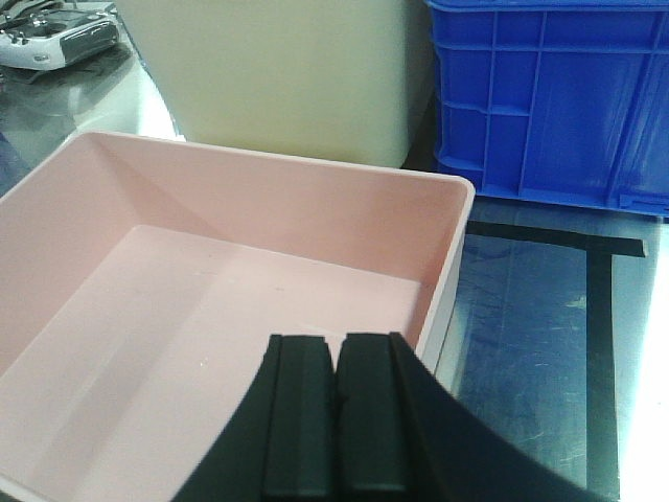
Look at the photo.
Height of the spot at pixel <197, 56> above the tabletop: 13.9 cm
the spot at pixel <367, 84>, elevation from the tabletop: 11.6 cm
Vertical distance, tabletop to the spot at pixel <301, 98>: 10.8 cm
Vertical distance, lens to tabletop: 31.0 cm
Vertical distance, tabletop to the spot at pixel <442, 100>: 9.4 cm
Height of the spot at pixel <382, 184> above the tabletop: 9.4 cm
